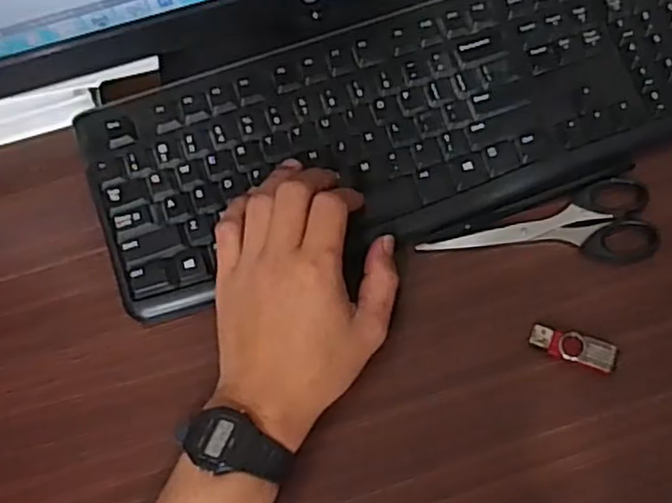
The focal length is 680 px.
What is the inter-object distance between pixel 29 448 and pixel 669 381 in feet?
1.279

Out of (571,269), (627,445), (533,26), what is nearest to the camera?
(627,445)

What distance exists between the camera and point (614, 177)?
0.439 meters

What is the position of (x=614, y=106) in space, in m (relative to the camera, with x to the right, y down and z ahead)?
(0.190, -0.098, 0.445)

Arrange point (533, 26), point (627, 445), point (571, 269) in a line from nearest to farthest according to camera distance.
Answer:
point (627, 445)
point (571, 269)
point (533, 26)

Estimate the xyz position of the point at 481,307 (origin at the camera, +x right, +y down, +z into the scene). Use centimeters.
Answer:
(9.4, 3.6, 41.8)

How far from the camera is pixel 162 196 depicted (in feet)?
1.525

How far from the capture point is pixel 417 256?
44.2 centimetres

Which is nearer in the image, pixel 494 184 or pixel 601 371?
pixel 601 371

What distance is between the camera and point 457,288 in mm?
426

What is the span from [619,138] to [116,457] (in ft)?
1.250

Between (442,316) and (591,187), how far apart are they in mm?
134

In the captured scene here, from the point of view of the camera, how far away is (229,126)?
47.5cm

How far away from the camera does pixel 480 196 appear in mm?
439

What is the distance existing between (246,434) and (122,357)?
12.2cm

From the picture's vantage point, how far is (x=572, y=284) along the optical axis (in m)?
0.413

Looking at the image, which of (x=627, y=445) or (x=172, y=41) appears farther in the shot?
(x=172, y=41)

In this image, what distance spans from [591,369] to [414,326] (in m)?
0.113

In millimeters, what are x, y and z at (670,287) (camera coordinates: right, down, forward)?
(215, 23, 405)

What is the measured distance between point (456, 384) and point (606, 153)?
0.186 metres

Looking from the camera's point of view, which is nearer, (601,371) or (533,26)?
(601,371)

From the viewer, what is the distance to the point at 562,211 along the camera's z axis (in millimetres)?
436

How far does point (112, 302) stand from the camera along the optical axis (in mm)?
465
